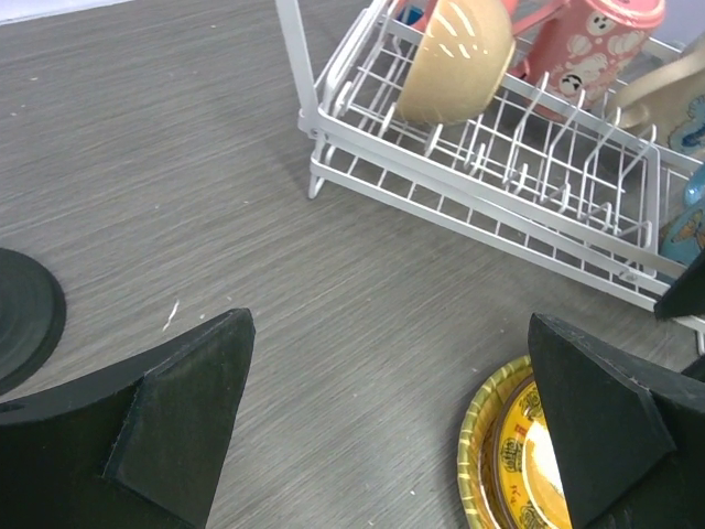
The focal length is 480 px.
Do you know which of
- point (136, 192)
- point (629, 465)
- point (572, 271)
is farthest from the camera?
point (136, 192)

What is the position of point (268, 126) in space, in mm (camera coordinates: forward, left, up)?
(454, 78, 129)

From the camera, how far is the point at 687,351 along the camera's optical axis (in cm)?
41.1

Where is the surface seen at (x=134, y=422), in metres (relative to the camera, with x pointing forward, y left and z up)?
(0.087, 0.038, -0.028)

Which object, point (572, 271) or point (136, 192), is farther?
point (136, 192)

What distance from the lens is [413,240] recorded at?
0.420m

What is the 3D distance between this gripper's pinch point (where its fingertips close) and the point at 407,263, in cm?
26.4

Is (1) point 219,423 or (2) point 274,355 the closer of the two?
(1) point 219,423

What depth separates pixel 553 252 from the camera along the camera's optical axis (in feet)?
1.349

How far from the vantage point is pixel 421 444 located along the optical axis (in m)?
0.343

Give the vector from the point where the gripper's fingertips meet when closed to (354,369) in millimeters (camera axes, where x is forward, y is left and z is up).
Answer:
(213, 9, -61)

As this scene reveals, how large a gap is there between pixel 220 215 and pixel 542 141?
0.334 metres

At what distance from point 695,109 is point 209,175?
16.85 inches

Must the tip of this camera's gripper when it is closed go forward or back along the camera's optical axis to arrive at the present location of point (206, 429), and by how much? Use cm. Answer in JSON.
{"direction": "back", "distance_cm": 3.2}

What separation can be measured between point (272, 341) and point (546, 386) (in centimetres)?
26.2

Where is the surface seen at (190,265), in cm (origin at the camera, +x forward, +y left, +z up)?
(38.1, 12.4, 0.0)

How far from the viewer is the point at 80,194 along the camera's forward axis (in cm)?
39.4

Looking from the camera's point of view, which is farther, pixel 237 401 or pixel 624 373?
pixel 237 401

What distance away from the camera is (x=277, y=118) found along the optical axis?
460mm

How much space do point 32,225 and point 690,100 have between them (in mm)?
546

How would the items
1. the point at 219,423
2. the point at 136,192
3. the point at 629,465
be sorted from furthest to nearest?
the point at 136,192
the point at 219,423
the point at 629,465

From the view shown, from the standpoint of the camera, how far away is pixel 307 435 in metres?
0.336

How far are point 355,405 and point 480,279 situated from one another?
15.7 cm

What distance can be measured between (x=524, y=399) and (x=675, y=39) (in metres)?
0.579

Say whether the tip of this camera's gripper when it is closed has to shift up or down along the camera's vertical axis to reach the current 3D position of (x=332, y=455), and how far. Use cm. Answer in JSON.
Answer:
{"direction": "down", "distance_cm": 11.4}

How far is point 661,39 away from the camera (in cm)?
61.5

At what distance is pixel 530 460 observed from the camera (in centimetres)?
31.9
